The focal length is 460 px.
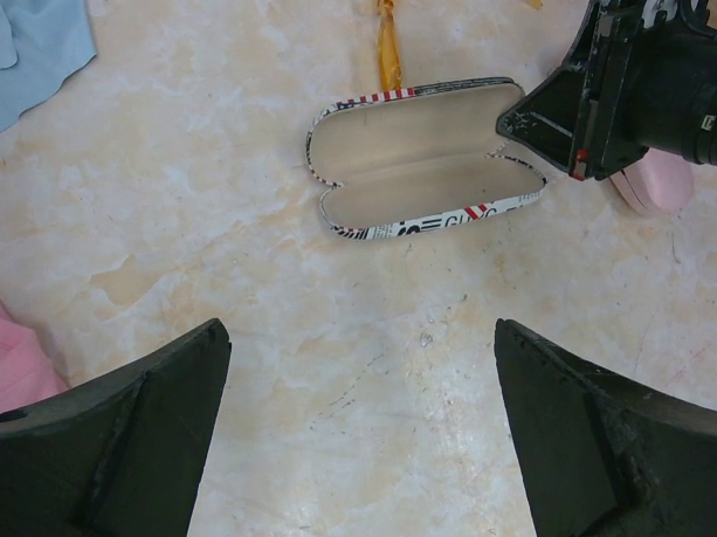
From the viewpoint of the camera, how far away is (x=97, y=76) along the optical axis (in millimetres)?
314

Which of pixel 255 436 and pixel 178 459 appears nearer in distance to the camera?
pixel 178 459

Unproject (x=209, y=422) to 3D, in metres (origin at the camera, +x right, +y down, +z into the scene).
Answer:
(-0.043, 0.044, 0.130)

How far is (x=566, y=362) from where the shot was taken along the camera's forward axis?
0.341ft

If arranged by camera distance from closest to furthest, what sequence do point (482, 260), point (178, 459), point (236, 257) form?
point (178, 459), point (236, 257), point (482, 260)

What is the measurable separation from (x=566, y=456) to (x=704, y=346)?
35.7 centimetres

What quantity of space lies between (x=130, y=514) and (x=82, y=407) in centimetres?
2.4

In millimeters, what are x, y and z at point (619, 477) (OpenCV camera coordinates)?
(44, 36, 76)

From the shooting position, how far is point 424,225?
0.319 metres

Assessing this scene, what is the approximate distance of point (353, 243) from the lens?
32.4cm

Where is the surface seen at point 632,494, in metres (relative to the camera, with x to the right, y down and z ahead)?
(0.044, 0.037, 0.073)

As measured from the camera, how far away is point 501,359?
0.467ft

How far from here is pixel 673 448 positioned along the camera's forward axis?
0.207 ft

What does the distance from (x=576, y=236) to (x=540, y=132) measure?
0.327 ft

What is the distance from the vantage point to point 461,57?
14.91 inches

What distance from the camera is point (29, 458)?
0.061 m

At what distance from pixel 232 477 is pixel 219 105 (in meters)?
0.250

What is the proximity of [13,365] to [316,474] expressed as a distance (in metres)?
0.181

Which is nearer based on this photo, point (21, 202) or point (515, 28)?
point (21, 202)

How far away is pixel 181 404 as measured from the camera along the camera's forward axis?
0.111m

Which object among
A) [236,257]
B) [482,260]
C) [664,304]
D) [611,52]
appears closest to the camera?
[611,52]

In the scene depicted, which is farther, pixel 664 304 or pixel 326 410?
pixel 664 304

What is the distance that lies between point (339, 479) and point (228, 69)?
0.296 metres
